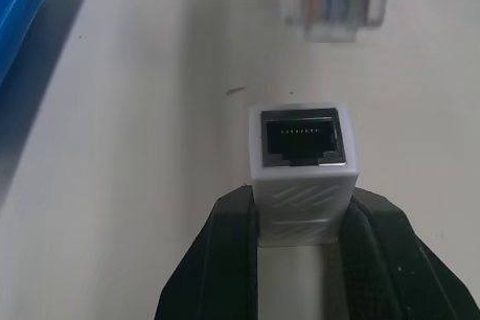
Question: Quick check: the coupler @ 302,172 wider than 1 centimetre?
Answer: yes

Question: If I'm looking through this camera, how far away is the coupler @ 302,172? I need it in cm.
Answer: 7.9

